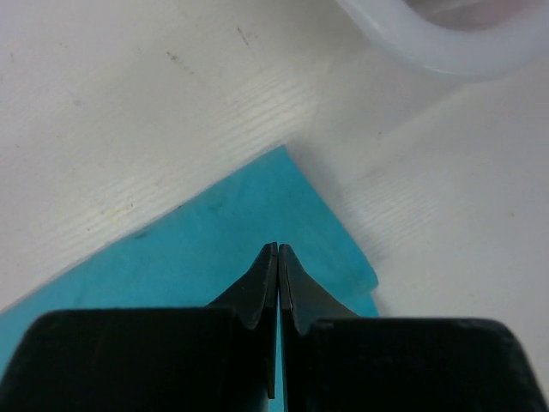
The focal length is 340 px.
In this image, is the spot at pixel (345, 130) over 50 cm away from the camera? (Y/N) N
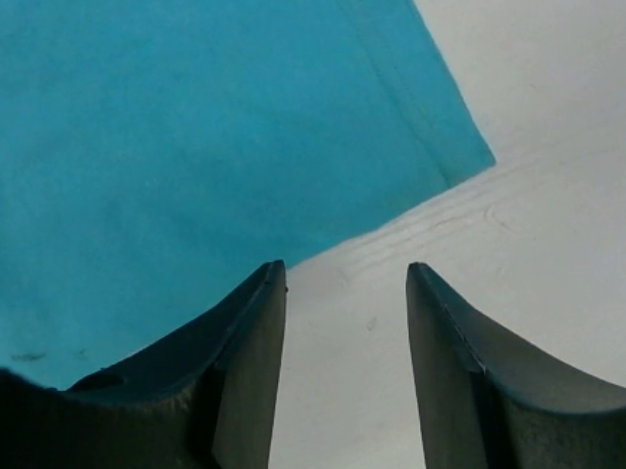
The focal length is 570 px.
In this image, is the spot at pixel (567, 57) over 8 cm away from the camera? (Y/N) Y
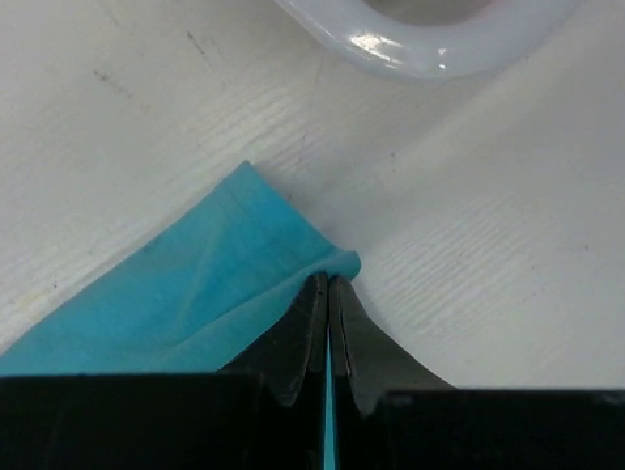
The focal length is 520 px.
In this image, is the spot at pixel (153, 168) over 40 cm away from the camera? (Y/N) N
